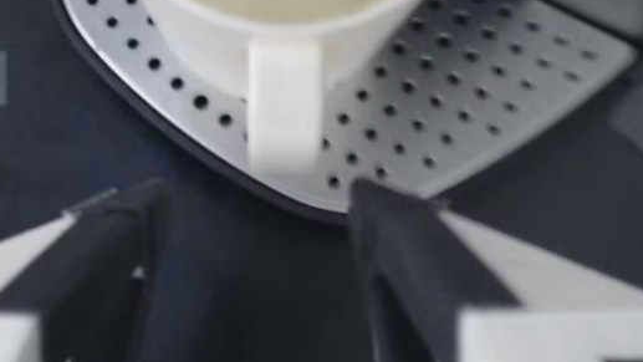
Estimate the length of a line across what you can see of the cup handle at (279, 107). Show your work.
Real size: about 1.5 cm
Edge pixels: (248, 107), (322, 107)
Size in the image = 322 - 248 = 74 px
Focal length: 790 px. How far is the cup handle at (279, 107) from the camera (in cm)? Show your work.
Distance = focal length * real size / size in the image = 790 * 1.5 / 74 = 16.0 cm
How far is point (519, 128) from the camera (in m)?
0.232
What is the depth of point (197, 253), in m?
0.260
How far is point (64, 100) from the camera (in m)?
0.266
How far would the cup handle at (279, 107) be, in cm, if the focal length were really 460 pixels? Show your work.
Distance = focal length * real size / size in the image = 460 * 1.5 / 74 = 9.3 cm
